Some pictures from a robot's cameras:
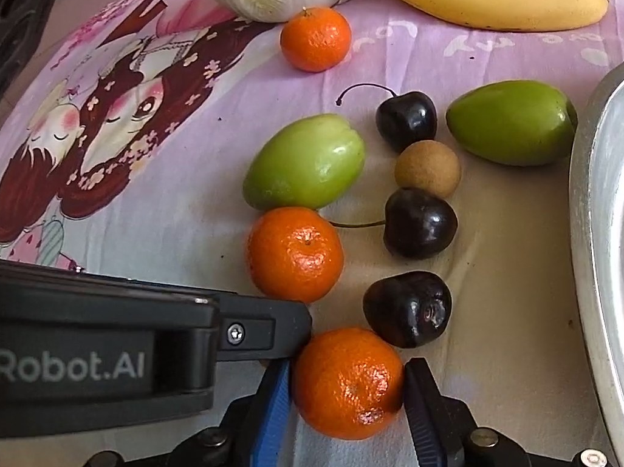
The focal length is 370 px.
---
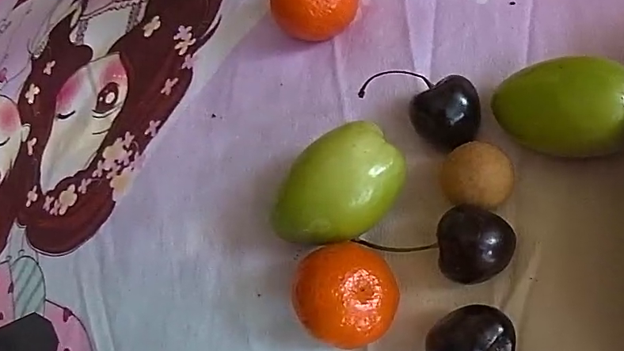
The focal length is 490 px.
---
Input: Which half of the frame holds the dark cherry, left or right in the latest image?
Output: right
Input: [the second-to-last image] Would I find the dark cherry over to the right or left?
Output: right
